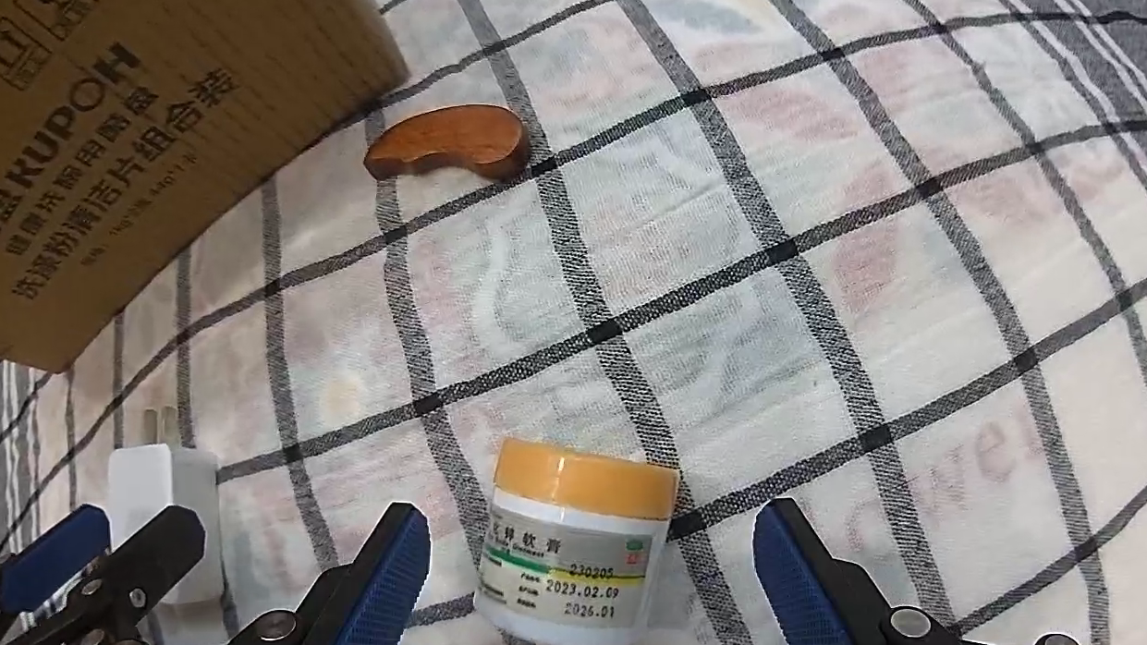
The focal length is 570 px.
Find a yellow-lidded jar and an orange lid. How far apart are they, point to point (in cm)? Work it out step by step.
Yellow-lidded jar: at (578, 531), depth ≈ 10.4 cm
Orange lid: at (531, 468), depth ≈ 11.0 cm
Difference in the image plane ≈ 1.4 cm
Depth difference = 11.0 - 10.4 = 0.6 cm
Total distance = √(difference in the image plane² + depth difference²) = √(1.4² + 0.6²) = 1.5 cm
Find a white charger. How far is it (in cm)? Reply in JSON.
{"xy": [162, 473], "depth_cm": 14.5}
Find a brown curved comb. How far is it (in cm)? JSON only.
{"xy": [485, 139], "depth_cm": 16.0}
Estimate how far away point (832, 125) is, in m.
0.15
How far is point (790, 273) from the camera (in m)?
0.15
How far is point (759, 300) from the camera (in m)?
0.15
